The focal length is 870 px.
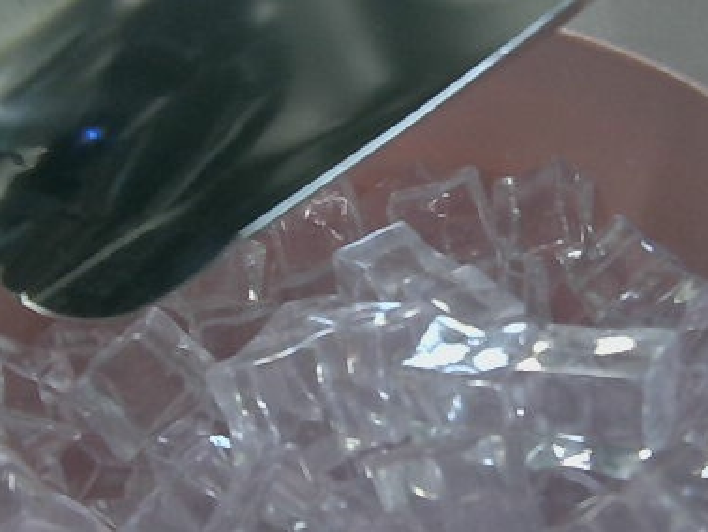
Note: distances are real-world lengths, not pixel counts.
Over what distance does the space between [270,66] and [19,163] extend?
0.039m

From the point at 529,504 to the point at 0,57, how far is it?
0.394ft

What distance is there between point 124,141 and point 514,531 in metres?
0.099

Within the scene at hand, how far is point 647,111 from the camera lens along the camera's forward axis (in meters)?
0.223

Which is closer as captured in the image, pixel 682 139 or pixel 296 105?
pixel 296 105

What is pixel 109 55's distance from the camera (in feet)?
0.421

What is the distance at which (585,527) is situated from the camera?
0.146m

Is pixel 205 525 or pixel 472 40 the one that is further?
pixel 205 525

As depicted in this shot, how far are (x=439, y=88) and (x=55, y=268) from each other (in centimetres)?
6.4

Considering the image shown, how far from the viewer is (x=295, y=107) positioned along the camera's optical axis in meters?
0.130

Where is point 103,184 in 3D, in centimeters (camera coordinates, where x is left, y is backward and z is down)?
(3.7, -13.0, -1.2)

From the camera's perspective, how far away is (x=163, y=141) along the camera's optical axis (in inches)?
5.09

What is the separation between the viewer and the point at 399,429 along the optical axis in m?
0.184

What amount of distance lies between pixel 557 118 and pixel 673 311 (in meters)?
0.063

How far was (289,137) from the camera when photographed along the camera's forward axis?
5.14 inches

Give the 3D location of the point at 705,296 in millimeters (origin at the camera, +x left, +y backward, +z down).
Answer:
(-83, -202, 7)

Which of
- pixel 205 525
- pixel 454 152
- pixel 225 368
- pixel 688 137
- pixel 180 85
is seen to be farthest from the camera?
pixel 454 152

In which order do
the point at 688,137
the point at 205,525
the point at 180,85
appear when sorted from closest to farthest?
the point at 180,85 < the point at 205,525 < the point at 688,137

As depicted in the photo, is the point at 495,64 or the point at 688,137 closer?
the point at 495,64

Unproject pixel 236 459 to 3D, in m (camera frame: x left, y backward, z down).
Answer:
(0.025, -0.183, 0.041)

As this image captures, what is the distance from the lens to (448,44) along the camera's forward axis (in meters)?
0.132

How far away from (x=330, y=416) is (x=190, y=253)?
6.8 cm

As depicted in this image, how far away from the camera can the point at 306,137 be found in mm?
131
